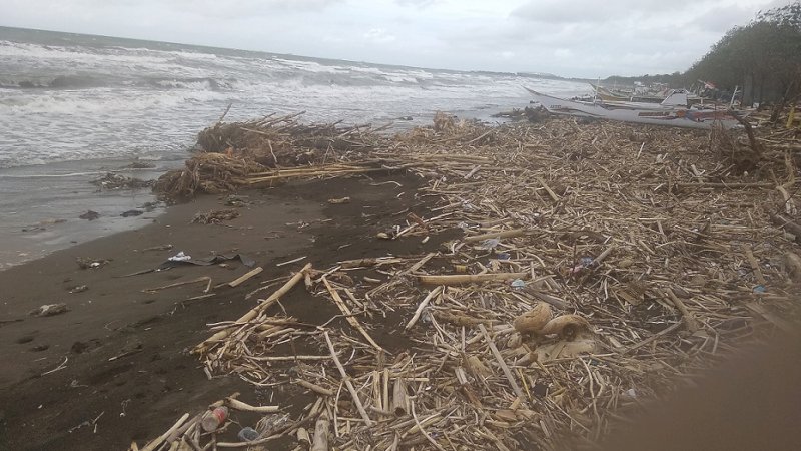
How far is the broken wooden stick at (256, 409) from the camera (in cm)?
287.9
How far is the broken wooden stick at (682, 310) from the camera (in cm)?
366.2
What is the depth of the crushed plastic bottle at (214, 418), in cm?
273.8
